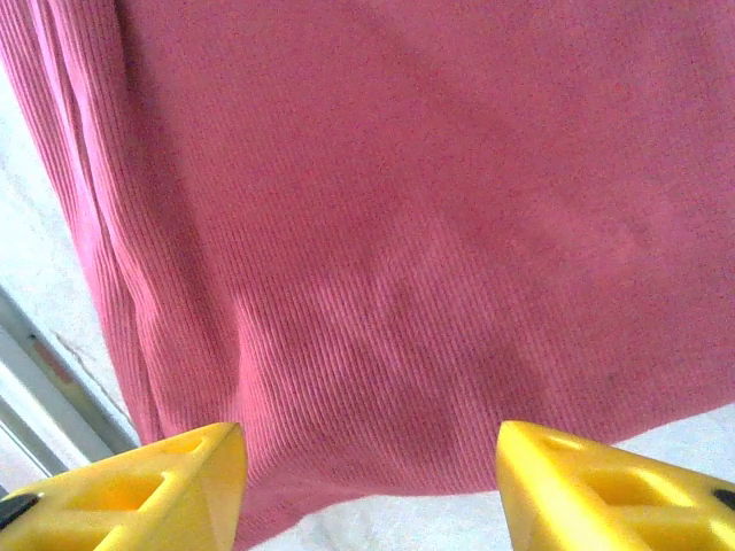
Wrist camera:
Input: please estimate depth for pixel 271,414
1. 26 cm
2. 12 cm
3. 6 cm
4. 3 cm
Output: 2
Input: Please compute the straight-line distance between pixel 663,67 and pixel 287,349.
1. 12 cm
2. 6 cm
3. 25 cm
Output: 1
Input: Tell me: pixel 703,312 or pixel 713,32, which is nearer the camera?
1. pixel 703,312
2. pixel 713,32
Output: 2
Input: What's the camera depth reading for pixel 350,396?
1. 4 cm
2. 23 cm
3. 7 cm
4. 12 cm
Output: 4
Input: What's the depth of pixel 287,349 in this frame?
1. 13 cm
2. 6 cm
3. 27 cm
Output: 1
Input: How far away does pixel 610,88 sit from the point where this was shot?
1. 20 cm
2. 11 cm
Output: 2
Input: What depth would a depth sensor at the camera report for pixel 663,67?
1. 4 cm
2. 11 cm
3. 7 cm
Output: 2
